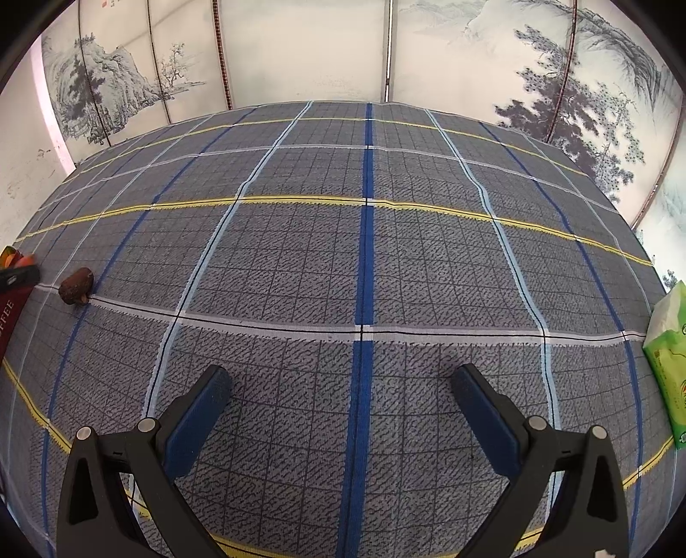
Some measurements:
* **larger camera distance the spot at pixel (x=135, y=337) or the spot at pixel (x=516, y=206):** spot at pixel (x=516, y=206)
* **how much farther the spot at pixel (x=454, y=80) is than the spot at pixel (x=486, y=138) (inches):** 7.4
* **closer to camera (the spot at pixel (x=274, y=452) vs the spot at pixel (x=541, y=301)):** spot at pixel (x=274, y=452)
